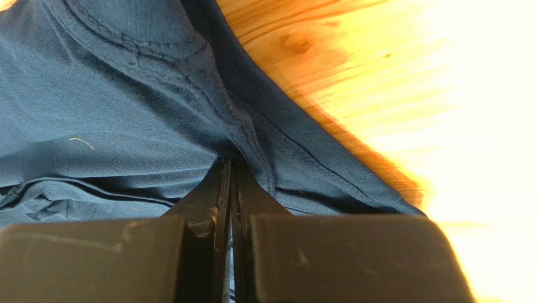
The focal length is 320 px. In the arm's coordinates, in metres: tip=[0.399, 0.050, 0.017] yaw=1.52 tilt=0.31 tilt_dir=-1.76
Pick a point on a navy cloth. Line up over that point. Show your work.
Navy cloth: pixel (89, 154)
Going straight down, the gripper lands at: (234, 155)
Offset right in the image ≈ -0.083 m
Offset up in the image ≈ -0.020 m
Image right, in the arm's axes = (cos(yaw), sin(yaw)) = (cos(1.52), sin(1.52)) = (0.051, 0.999)
Image up, in the arm's axes = (-sin(yaw), cos(yaw)) = (-0.999, 0.051)
Move = offset right * image right + offset up * image up = -0.083 * (0.051, 0.999) + (-0.020) * (-0.999, 0.051) = (0.016, -0.084) m
New position = tip + move = (0.399, 0.050) + (0.016, -0.084) = (0.415, -0.034) m
Distance to move = sqrt(0.016^2 + (-0.084)^2) = 0.086 m
Lined up before moving (within 0.02 m)? 0.086 >= 0.02, so no
